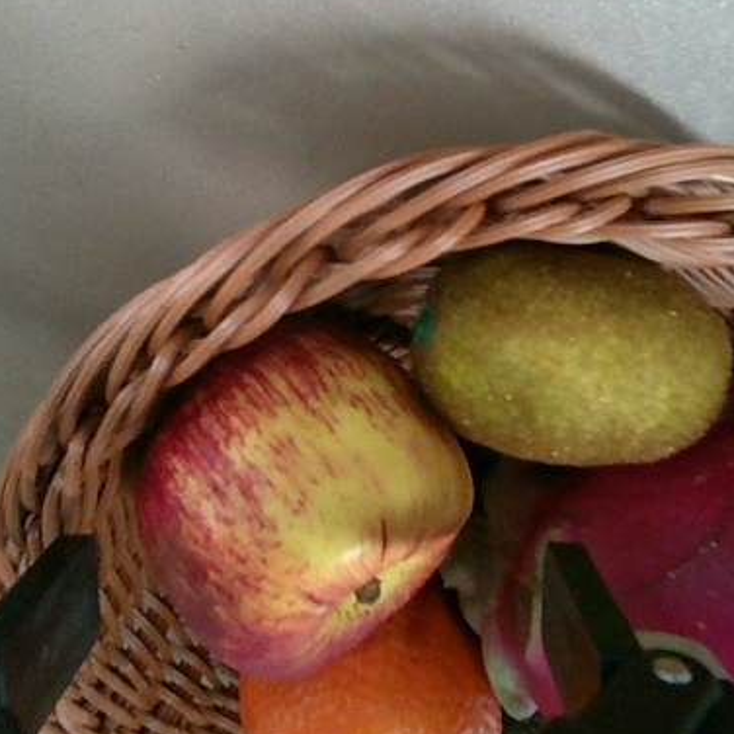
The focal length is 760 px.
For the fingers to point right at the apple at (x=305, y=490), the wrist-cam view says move up.
